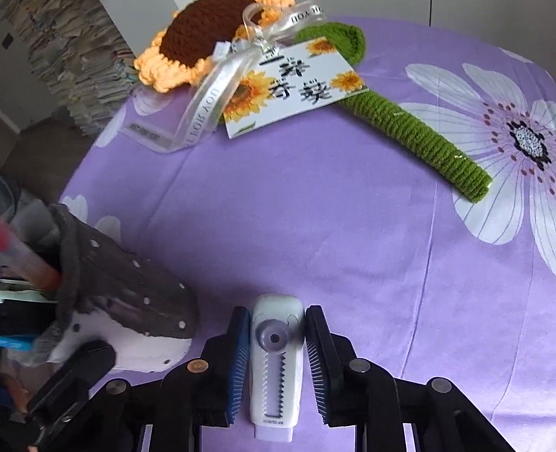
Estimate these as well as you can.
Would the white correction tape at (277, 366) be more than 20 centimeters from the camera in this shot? no
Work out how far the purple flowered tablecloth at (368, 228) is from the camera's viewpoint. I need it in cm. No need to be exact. The camera is 16 centimeters from the purple flowered tablecloth at (368, 228).
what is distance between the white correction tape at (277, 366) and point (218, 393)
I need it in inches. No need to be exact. They're about 2 inches apart.
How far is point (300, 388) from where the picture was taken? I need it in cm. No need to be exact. Depth: 11 centimeters.
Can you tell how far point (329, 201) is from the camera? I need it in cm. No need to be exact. Maybe 17 centimeters.
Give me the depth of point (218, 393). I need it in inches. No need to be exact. It's about 3 inches away.
